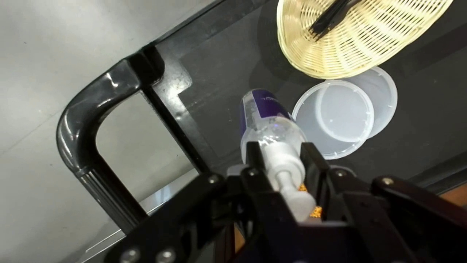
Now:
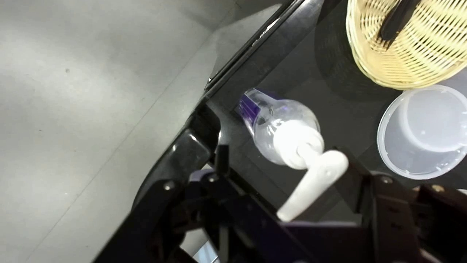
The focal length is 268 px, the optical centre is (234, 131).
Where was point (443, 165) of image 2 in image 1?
[340, 151]
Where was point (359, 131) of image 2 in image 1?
hidden
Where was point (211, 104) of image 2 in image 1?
[159, 47]
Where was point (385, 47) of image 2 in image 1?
[315, 39]
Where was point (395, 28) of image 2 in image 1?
[326, 24]
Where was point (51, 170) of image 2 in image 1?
[29, 85]
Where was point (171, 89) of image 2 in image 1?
hidden
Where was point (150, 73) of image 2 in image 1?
[145, 15]
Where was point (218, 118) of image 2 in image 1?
[163, 61]
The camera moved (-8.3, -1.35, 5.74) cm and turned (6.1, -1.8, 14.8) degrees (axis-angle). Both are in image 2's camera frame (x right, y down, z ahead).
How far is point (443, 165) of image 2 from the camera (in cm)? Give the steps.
Same point in image 1: (340, 151)
Lens distortion: small
Corrected for the turn = (340, 151) rotated by (-6.1, 1.8, -14.8) degrees = (356, 151)
Parallax in x = 356 - 443 = -87 px
Pixels from centre = 356 - 234 = 122 px
Depth = (focal length * move right - pixels from centre * move ahead) / parallax = (268 * (-8.3) - 122 * 5.74) / (-87) = (-2224.4 - 700.28) / (-87) = -2924.68 / (-87) = 33.6 cm
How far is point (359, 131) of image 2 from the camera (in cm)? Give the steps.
Same point in image 1: hidden, so can't triangulate
Depth by eye: about 33.6 cm
